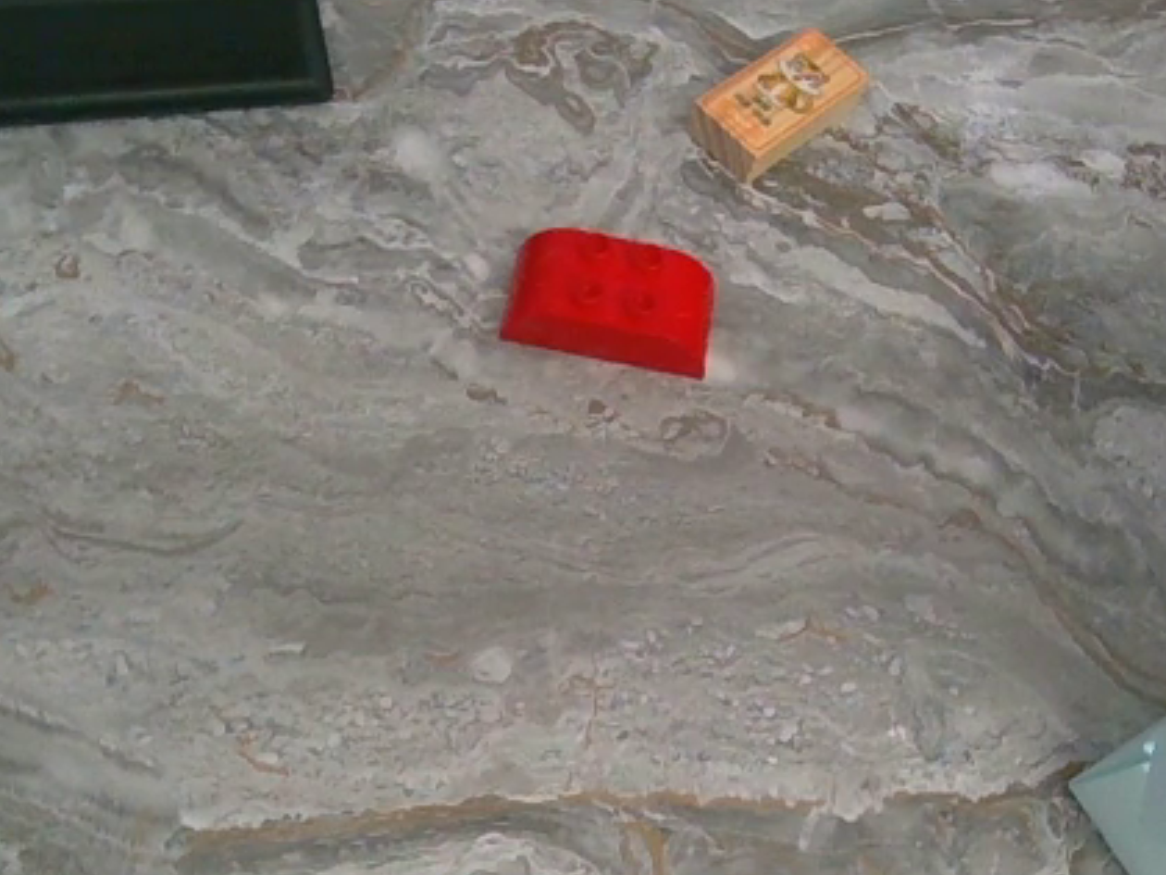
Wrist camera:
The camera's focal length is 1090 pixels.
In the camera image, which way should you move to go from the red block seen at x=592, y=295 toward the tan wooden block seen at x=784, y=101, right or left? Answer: right
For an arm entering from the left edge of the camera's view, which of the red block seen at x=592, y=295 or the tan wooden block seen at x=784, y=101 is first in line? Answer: the red block
